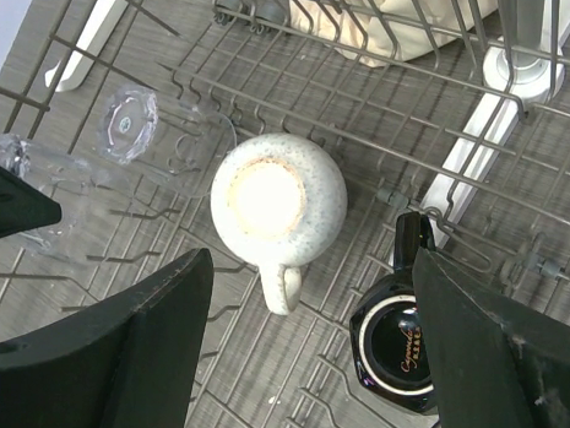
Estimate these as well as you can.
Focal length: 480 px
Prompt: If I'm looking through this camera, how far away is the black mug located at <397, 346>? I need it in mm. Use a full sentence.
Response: The black mug located at <397, 346> has a depth from the camera of 229 mm.

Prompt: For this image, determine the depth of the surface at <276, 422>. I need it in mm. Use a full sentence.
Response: The surface at <276, 422> lies at roughly 418 mm from the camera.

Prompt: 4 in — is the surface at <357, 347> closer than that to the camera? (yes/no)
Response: no

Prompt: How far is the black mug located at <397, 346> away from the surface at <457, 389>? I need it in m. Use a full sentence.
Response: The estimated distance from the surface at <457, 389> to the black mug located at <397, 346> is 0.128 m.

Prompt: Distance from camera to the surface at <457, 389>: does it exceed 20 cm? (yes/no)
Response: no

